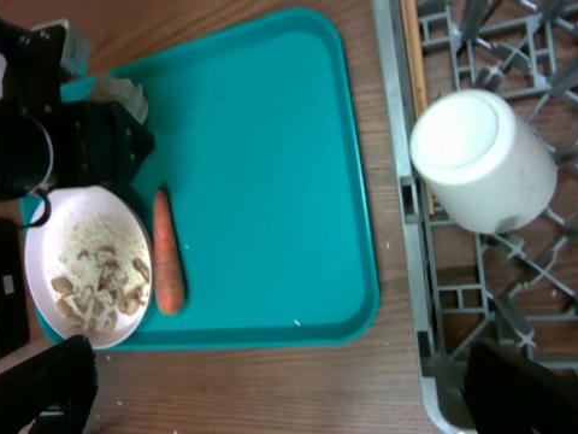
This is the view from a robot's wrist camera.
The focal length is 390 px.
remaining stroke from the fingertips to the small orange carrot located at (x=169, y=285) (mm) = 254
claw tip to the teal plastic tray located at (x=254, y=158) distance (mm) = 299
sideways offset of the small orange carrot from fingertips (mm) = 112 to the left
